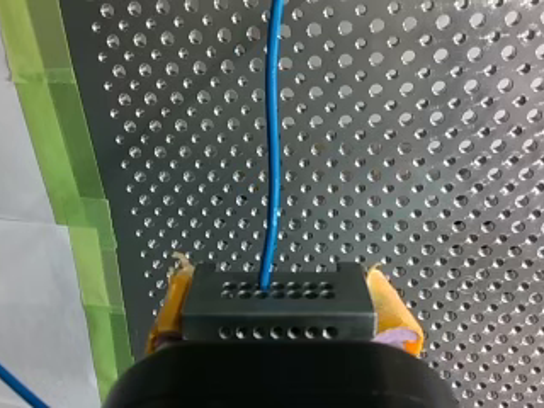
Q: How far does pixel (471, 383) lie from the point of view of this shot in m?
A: 0.432 meters.
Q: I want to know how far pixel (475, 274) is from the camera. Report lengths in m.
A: 0.389 meters.
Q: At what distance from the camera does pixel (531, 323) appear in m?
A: 0.399 meters.
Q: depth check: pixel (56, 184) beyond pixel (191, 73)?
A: Yes.
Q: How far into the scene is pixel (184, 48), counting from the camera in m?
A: 0.354 meters.
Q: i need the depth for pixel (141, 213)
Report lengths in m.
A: 0.415 meters.
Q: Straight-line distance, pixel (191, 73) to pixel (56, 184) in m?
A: 0.151 meters.
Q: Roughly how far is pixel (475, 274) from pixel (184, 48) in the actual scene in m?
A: 0.269 meters.
